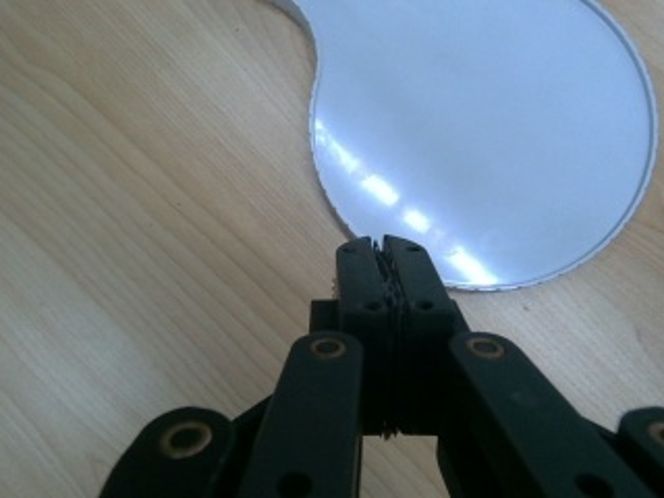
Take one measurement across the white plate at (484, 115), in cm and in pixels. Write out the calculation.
True size ≈ 16.6 cm
Edge pixels: (314, 145), (654, 145)
Size in pixels = 654 − 314 = 340 px
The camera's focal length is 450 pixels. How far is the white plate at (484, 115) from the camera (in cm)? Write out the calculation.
Distance = focal length × true size ÷ size in pixels = 450 × 16.6 ÷ 340 = 22.0 cm
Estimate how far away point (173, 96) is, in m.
0.246
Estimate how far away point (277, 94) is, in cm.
24.3
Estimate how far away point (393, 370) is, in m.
0.084
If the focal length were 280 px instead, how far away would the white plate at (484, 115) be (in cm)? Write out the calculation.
Distance = focal length × true size ÷ size in pixels = 280 × 16.6 ÷ 340 = 13.7 cm
